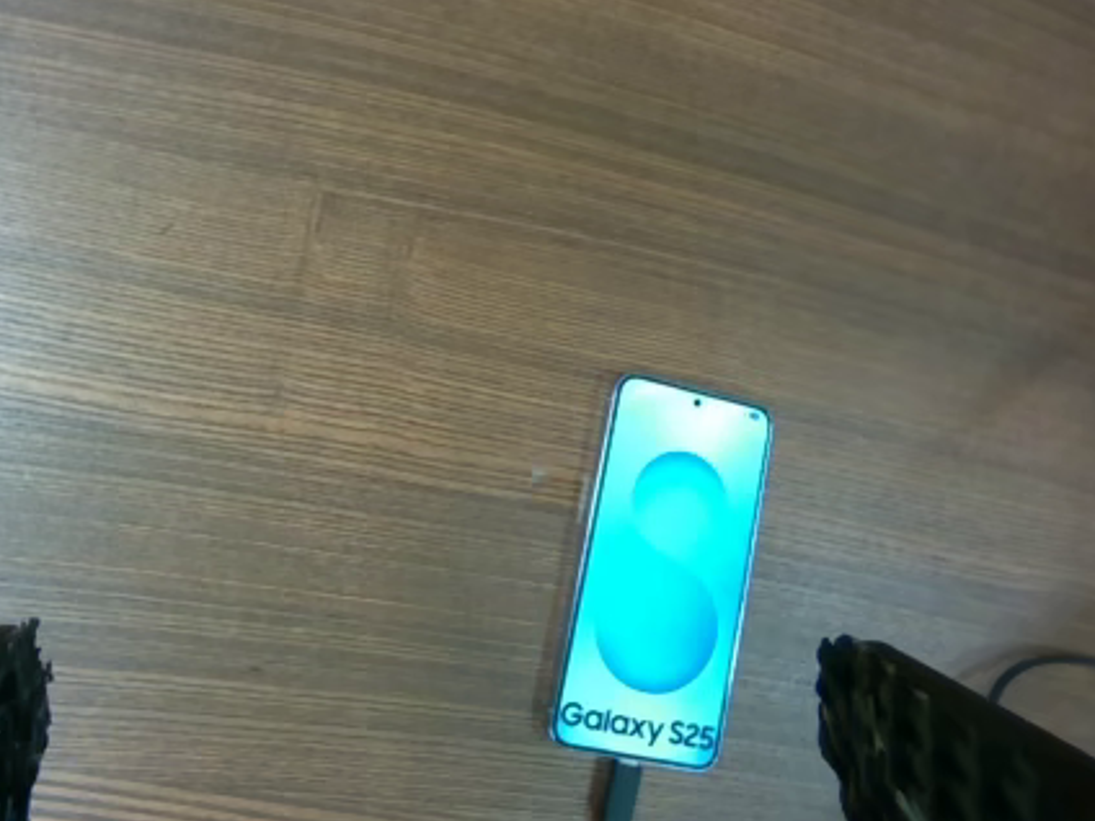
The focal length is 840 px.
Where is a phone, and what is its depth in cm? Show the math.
Location: (646, 675)
Opposite edges: (632, 756), (695, 390)
Size in pixels = √((695 − 632)² + (756 − 390)²) = 371 px
Actual size ≈ 14.5 cm
Distance = focal length × actual size / size in pixels = 840 × 14.5 / 371 = 32.8 cm
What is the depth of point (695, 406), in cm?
33.9
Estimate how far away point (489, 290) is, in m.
0.335
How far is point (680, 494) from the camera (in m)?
0.335
